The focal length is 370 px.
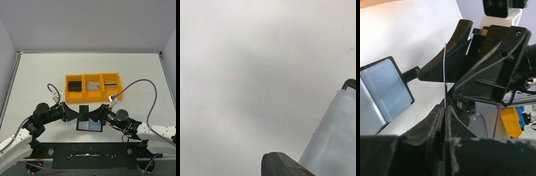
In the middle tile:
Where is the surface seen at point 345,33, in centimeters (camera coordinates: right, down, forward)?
(5.5, -3.9, 29.2)

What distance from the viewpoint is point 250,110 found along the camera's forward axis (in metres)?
0.350

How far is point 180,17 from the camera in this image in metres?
0.527

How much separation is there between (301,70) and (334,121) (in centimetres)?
7.1

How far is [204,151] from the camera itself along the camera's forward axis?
38.6cm

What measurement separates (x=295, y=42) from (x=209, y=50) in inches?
5.54

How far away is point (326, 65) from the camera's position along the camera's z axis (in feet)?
0.976

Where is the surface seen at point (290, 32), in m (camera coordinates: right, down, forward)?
(0.018, -0.048, 0.339)

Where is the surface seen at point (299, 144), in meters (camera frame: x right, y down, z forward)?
(0.023, 0.044, 0.293)

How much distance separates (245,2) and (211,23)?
2.57 inches

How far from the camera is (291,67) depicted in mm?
325

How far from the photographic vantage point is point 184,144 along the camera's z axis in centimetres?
42.1

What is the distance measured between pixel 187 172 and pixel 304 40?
7.65 inches

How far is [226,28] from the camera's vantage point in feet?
1.390

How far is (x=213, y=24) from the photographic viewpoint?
45.0 cm

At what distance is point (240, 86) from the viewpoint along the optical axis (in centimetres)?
37.1
